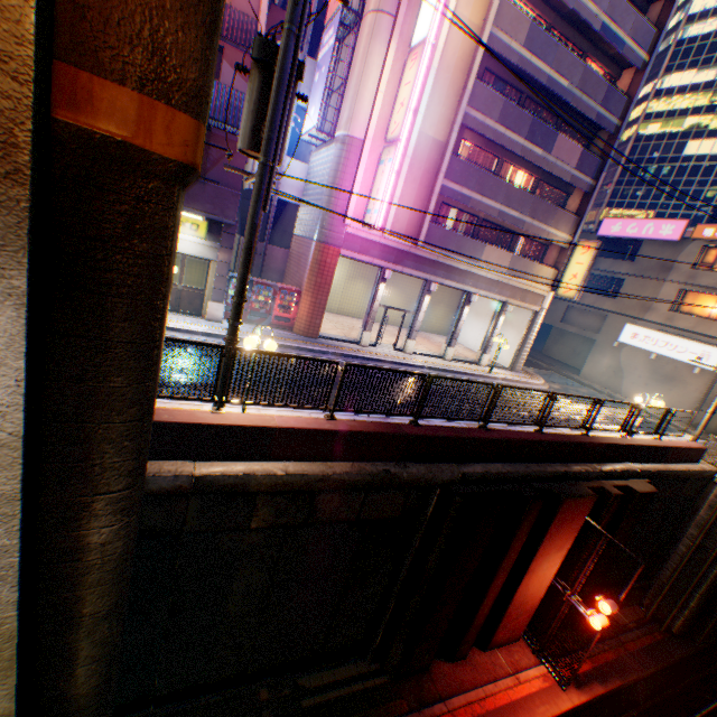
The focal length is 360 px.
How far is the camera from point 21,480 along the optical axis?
282 cm

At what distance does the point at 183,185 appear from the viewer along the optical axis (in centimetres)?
322

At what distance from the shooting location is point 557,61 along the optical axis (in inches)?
679

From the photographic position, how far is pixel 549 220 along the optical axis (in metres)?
20.5

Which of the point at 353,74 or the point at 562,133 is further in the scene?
the point at 562,133

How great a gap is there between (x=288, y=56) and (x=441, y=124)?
13.6 m

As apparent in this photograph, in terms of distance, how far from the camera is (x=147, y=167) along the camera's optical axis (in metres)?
2.74

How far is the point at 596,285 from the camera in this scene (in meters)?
30.8

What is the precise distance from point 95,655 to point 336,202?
15.9m

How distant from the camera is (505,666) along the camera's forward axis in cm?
1114

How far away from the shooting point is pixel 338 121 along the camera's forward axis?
1588 centimetres

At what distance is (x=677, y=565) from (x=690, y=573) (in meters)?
0.51

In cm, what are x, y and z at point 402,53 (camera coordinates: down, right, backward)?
(-1257, 182, -1477)

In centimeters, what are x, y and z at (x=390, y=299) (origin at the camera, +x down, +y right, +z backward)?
(-446, 242, -2719)

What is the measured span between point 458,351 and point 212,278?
17.4 meters

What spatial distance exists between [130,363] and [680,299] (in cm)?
3345

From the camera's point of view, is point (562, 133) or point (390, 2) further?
point (562, 133)

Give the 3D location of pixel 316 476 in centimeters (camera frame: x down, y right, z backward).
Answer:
(236, -84, -715)

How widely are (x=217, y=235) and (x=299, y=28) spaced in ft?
34.8

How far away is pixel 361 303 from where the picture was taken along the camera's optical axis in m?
26.4

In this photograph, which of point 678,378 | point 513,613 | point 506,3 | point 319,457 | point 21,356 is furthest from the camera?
point 678,378

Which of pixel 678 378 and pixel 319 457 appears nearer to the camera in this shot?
pixel 319 457

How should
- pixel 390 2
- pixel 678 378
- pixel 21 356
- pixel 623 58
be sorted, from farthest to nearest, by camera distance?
pixel 678 378, pixel 623 58, pixel 390 2, pixel 21 356
